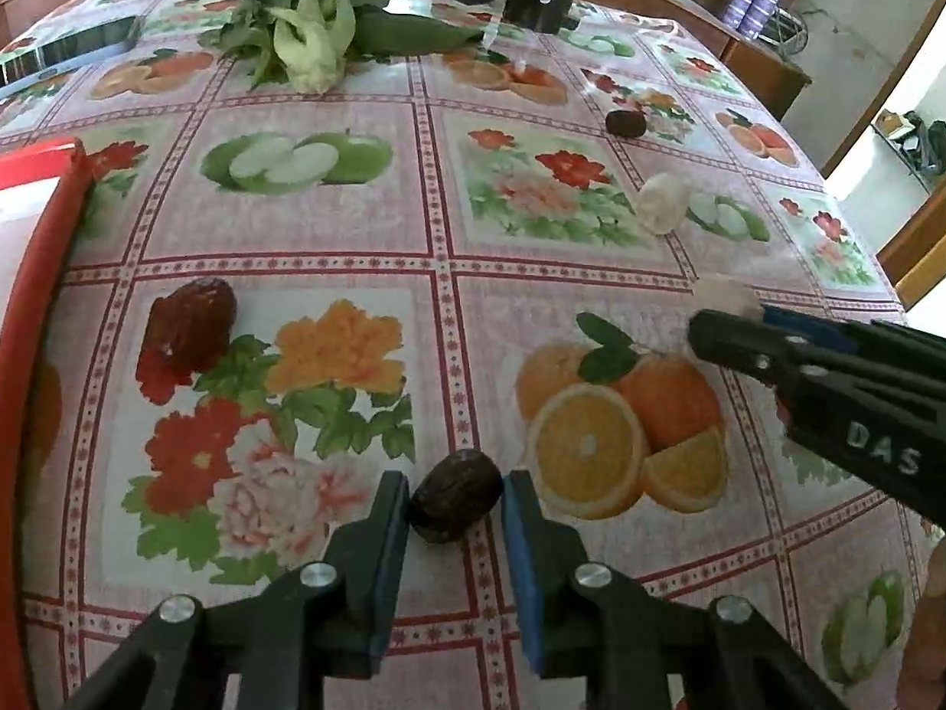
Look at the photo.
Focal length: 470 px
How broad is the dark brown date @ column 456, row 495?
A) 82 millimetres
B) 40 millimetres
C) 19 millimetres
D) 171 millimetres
C)

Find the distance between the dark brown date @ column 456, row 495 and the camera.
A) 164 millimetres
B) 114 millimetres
B)

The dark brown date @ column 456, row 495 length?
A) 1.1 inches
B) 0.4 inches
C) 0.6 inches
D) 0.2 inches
A)

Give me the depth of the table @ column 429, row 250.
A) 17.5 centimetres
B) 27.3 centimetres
A)

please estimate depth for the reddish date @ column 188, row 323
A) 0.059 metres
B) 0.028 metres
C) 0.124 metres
C)

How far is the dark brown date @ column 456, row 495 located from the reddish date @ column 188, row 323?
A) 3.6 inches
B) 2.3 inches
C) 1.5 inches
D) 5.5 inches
A)

